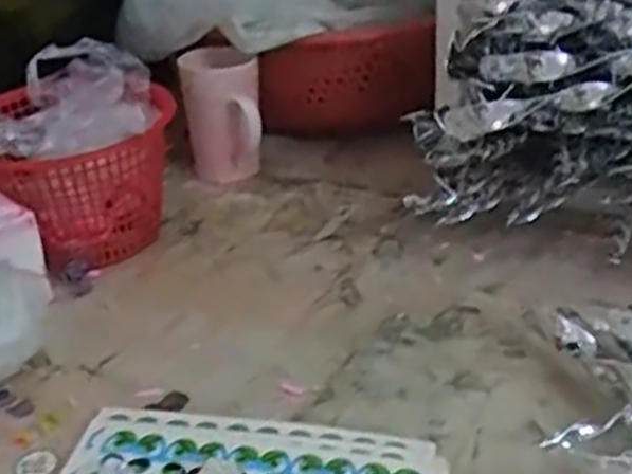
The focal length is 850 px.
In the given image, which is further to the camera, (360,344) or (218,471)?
(360,344)

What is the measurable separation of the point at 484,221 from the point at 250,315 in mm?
229

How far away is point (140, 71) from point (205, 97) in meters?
0.071

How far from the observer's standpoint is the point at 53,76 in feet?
2.609

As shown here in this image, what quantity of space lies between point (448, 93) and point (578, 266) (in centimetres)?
18.7

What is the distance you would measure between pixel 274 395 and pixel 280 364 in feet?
0.110

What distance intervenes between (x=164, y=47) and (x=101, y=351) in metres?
0.373

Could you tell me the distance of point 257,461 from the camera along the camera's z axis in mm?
515

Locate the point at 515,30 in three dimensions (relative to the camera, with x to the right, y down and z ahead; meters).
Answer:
(0.164, -0.170, 0.699)

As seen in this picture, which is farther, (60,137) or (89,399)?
(60,137)

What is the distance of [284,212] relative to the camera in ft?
2.737

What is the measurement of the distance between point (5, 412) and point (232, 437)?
0.568 ft

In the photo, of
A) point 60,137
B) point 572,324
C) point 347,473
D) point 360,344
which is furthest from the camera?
point 60,137

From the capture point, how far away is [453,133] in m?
0.720

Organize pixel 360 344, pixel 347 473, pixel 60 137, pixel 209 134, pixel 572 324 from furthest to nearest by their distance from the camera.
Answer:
1. pixel 209 134
2. pixel 60 137
3. pixel 360 344
4. pixel 572 324
5. pixel 347 473

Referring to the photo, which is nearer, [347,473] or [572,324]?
[347,473]

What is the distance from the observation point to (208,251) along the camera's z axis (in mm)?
781

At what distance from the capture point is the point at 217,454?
1.719 ft

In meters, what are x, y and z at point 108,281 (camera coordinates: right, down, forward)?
(-0.178, 0.039, 0.739)

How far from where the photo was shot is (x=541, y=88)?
691mm

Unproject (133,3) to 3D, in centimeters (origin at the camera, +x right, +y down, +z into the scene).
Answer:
(-20.6, -26.4, 97.2)

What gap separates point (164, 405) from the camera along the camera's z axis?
1.943 feet

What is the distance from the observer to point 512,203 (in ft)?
2.366
